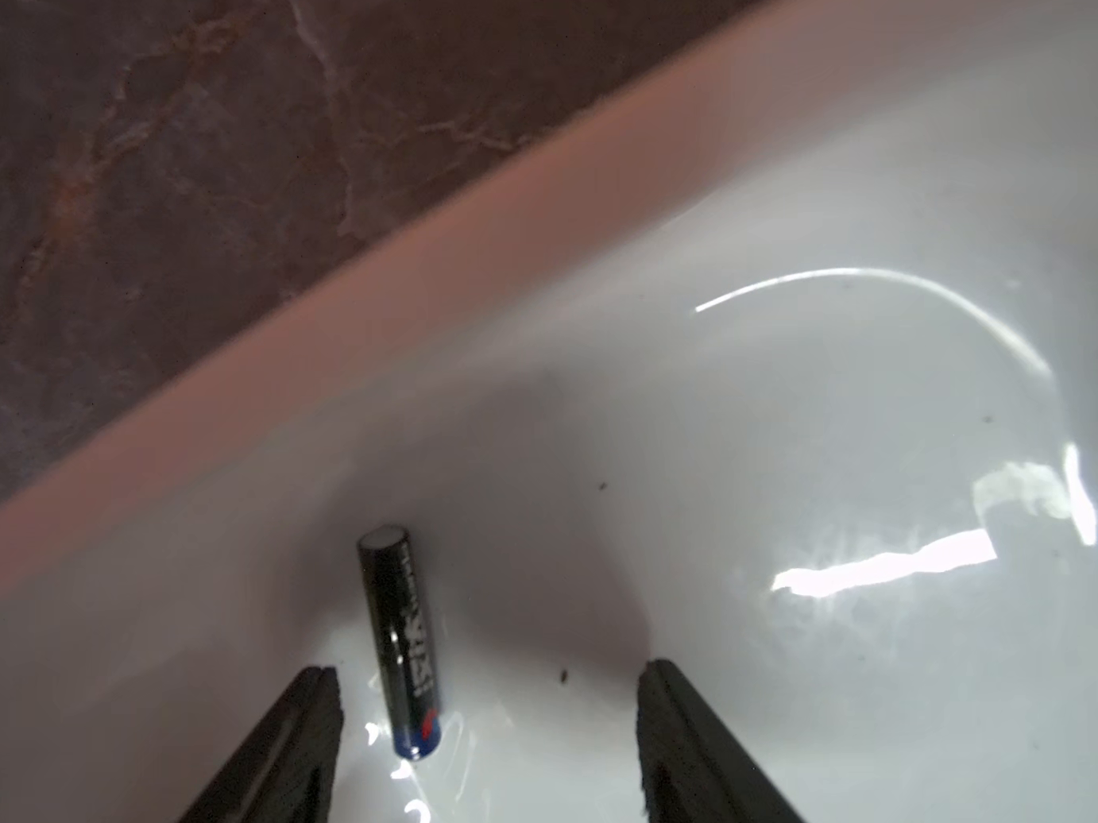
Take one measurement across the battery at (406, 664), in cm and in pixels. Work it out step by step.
Physical size ≈ 4.4 cm
Edge pixels: (382, 526), (422, 757)
Size in the image = √((422 - 382)² + (757 - 526)²) = 234 px
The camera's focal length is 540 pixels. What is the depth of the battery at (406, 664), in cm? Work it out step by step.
Depth = focal length × physical size / size in the image = 540 × 4.4 / 234 = 10.2 cm
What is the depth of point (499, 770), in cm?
11.1
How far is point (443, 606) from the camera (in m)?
0.105
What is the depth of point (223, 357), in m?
0.109
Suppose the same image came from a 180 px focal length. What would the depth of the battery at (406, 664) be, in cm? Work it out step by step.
Depth = focal length × physical size / size in the image = 180 × 4.4 / 234 = 3.4 cm
